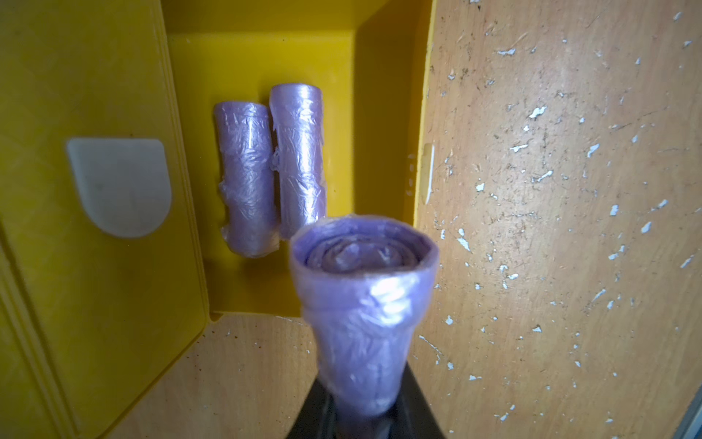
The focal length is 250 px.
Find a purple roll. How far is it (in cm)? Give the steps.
Position in the image: (249, 233)
Endpoints: (222, 180), (273, 177)
Span in pixels = √((273 − 222)² + (180 − 177)²) = 51 px
True span ≈ 3.5 cm
Depth = focal length × true span / span in pixels = 250 × 3.5 / 51 = 17.2 cm
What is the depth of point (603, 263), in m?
0.207
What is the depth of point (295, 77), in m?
0.185
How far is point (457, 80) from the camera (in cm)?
18.0
